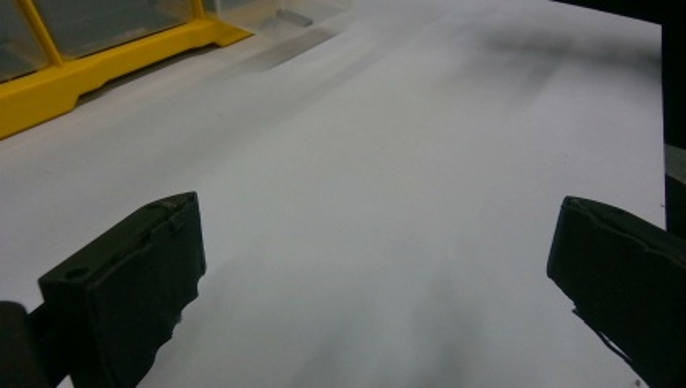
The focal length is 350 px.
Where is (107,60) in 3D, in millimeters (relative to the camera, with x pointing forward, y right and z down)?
(245, -165, -94)

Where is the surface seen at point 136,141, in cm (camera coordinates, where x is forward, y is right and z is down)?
(21.5, -12.7, -3.2)

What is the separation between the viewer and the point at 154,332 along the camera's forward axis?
69 millimetres

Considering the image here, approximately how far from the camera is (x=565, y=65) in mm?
338

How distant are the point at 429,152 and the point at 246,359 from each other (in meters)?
0.16

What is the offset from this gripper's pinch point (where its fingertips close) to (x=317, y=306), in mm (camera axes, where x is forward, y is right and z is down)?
(30, -20, 39)

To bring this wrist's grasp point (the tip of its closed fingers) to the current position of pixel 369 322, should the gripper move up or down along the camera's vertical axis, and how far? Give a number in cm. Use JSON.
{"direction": "down", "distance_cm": 4.5}

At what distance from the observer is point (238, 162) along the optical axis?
0.21 metres

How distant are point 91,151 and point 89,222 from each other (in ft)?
0.20

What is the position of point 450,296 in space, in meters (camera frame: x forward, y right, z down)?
(0.150, 0.047, 0.044)

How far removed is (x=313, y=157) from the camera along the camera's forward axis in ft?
0.70

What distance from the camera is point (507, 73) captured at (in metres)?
0.32

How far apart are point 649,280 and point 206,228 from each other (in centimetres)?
16.1

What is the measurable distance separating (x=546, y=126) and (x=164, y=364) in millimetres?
273

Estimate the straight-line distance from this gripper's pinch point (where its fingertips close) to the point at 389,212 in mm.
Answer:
72

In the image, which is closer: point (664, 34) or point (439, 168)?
point (439, 168)

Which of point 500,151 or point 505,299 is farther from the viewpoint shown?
point 500,151

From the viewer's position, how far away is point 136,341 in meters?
0.07

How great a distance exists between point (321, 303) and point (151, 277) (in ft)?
0.28

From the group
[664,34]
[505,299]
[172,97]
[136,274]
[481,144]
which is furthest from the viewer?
[664,34]

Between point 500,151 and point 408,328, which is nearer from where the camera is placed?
point 408,328

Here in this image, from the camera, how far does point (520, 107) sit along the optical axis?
274mm

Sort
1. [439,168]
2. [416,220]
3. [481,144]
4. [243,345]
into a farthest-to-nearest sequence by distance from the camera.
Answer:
[481,144] → [439,168] → [416,220] → [243,345]

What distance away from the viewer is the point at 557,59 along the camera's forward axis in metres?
0.35

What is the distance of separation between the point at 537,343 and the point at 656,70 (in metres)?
0.36

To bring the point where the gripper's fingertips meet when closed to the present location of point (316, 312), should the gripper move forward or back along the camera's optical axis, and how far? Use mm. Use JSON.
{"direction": "forward", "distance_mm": 28}

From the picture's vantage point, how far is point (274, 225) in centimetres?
17.3
